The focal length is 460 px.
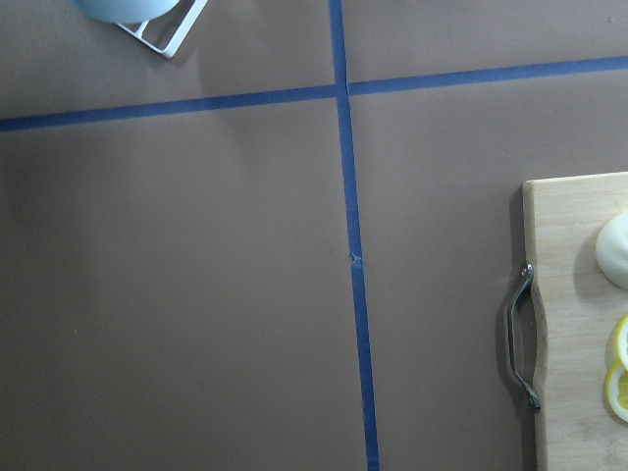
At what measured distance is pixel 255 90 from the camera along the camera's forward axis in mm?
356

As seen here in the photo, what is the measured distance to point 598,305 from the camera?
1.121ft

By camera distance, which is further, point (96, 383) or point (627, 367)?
point (96, 383)

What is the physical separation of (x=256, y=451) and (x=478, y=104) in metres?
0.329

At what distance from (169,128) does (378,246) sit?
0.190 meters

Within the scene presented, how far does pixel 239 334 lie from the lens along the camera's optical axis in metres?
0.369

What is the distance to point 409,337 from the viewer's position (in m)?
0.364

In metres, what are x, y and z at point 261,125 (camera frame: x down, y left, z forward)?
(-0.089, 0.041, 0.357)

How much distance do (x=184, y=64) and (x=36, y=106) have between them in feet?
0.408

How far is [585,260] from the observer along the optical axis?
34.0 centimetres

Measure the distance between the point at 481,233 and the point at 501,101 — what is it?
0.334ft

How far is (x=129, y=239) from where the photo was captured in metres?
0.367

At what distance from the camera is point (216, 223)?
0.364m

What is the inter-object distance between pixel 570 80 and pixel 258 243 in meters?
0.270

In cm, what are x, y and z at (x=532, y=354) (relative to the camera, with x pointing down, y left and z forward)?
(9.2, -17.2, 36.0)

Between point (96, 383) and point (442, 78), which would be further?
point (96, 383)

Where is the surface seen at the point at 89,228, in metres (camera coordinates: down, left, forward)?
(-0.008, 0.181, 0.368)

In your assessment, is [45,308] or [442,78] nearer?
[442,78]

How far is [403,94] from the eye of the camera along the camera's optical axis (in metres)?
0.352

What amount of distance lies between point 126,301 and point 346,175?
0.674 feet

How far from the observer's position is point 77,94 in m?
0.361
